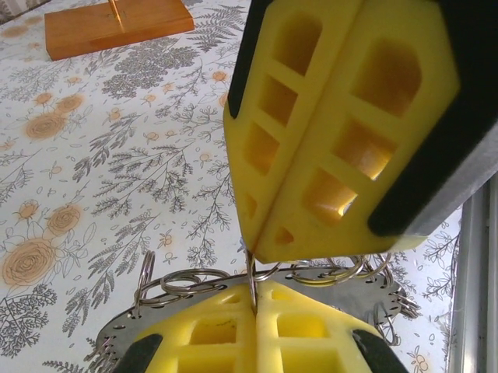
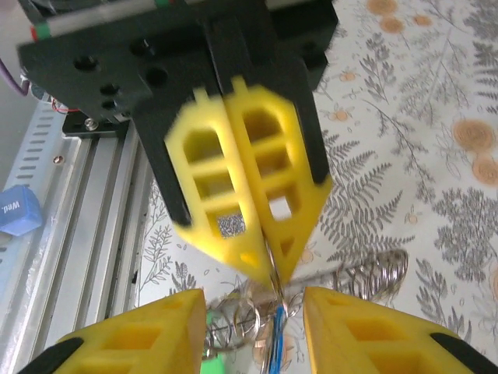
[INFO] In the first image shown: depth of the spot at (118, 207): 0.27 m
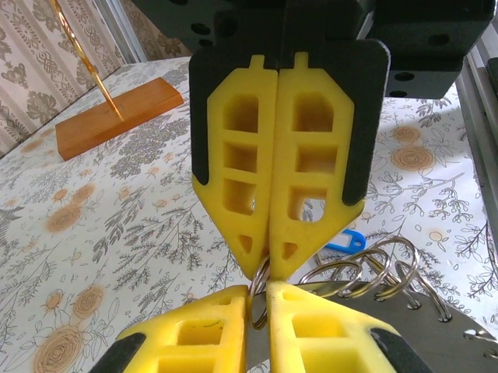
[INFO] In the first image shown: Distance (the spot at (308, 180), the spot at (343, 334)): 0.03 m
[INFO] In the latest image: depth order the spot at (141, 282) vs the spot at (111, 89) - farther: The spot at (111, 89)
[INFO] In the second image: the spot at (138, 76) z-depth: 0.09 m
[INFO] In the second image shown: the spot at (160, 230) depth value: 0.28 m
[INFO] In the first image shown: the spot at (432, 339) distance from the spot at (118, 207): 0.27 m
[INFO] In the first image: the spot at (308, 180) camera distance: 0.06 m
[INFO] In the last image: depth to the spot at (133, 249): 0.30 m
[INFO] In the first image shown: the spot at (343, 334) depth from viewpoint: 0.06 m
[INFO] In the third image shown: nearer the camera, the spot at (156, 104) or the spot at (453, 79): The spot at (453, 79)
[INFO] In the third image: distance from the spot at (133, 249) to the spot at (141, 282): 0.04 m
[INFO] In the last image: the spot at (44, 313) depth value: 0.27 m
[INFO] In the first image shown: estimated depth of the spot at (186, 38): 0.45 m
